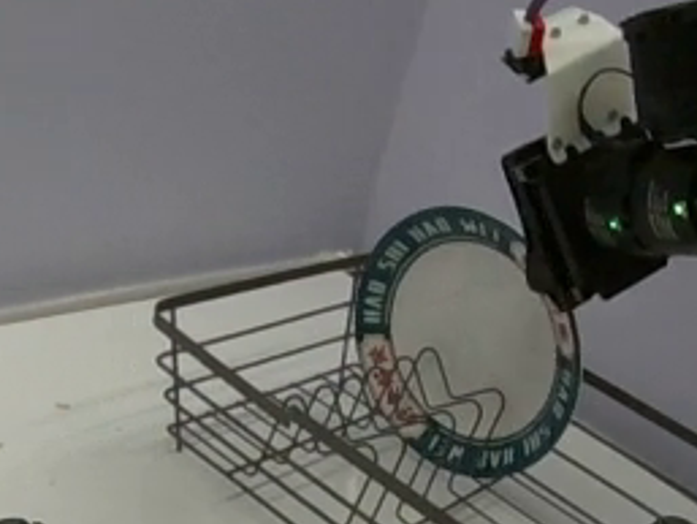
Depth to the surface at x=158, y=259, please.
Close to 99.4 cm.
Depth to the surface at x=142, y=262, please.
Close to 98.3 cm.
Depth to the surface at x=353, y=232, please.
Close to 117.9 cm.
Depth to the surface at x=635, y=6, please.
Close to 92.8 cm.
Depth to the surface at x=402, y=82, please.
Close to 111.3 cm.
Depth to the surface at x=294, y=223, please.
Close to 110.4 cm.
